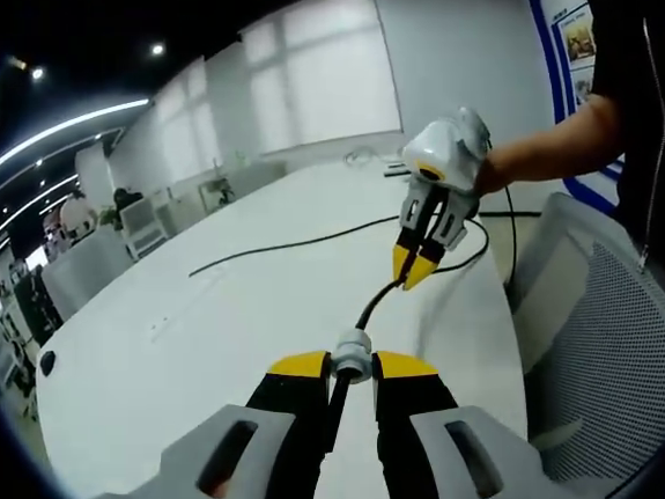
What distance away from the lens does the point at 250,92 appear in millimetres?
2391

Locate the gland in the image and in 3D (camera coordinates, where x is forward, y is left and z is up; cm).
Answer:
(352, 354), at (11.4, -0.9, -5.2)

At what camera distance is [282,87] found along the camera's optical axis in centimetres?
225.5

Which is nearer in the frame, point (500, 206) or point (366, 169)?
point (366, 169)

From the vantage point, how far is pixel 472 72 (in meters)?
1.51

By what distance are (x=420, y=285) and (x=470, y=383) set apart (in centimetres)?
19.0

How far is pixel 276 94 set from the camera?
2.32 meters

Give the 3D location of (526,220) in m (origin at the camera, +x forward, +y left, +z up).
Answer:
(1.897, -1.961, 0.282)

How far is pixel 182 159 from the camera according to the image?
323.9 cm

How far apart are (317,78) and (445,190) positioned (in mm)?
2538

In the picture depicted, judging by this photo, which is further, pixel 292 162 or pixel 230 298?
pixel 292 162

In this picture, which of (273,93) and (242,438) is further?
(273,93)

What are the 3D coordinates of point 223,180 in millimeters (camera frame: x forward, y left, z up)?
(2886, 1430, 889)

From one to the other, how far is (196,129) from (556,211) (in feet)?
12.92

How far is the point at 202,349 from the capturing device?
32.9cm

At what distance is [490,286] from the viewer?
31.7cm

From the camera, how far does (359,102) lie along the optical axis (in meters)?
2.11

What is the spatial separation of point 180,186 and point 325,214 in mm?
3615
